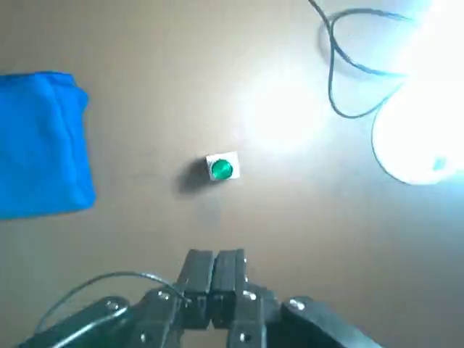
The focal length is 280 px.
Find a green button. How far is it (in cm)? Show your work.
Position in the image: (221, 170)
Opposite edges: (211, 169), (233, 169)
Size in pixels = 233 - 211 = 22 px
True size ≈ 2.4 cm
Distance = focal length × true size / size in pixels = 280 × 2.4 / 22 = 30.5 cm
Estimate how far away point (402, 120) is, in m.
0.36
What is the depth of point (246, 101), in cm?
36.8
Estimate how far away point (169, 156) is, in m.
0.38
